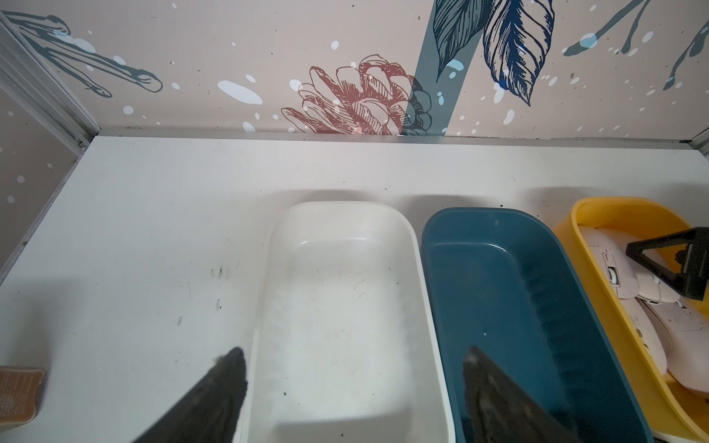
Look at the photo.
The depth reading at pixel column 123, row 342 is 260 mm.
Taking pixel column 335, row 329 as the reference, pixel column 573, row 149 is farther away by 189 mm.
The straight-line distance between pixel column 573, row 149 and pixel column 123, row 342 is 731 mm.
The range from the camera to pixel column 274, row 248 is 273 mm.
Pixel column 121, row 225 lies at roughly 324 mm from the camera.
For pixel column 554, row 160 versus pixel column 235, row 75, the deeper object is pixel column 554, row 160.
